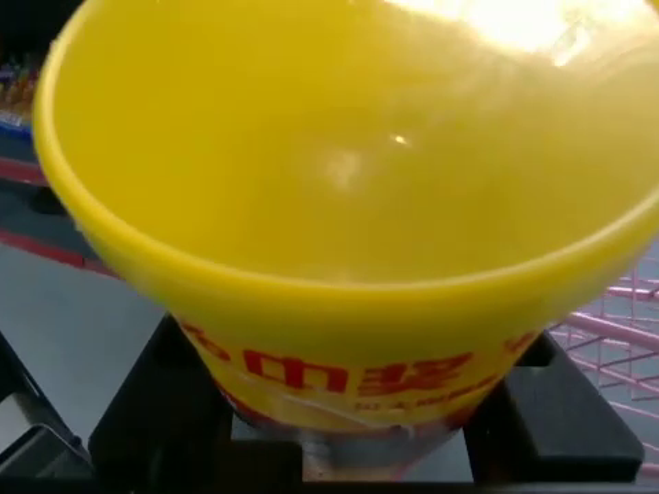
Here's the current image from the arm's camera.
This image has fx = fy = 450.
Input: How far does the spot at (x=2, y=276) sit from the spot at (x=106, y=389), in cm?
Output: My estimate is 55.2 cm.
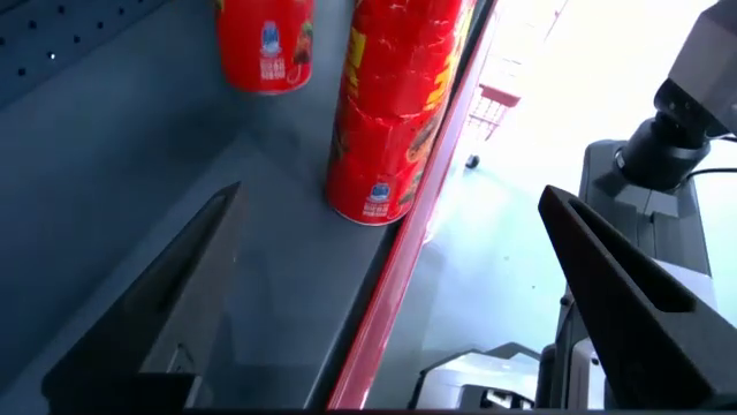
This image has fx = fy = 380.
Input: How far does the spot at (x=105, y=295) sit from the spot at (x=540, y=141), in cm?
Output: My estimate is 187.2 cm.
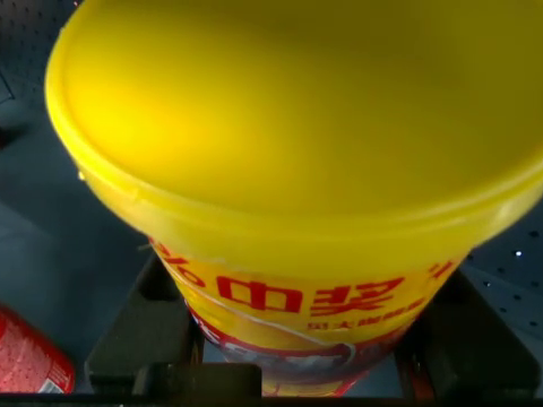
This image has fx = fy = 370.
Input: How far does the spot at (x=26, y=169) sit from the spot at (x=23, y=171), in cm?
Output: My estimate is 0.5 cm.
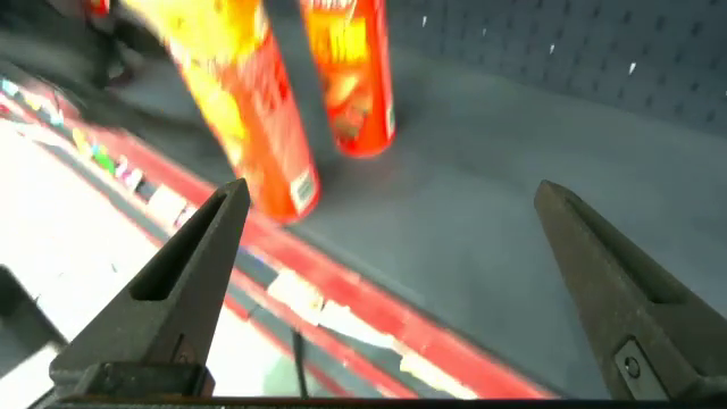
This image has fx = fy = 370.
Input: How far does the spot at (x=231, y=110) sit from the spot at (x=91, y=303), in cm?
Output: My estimate is 143.9 cm.
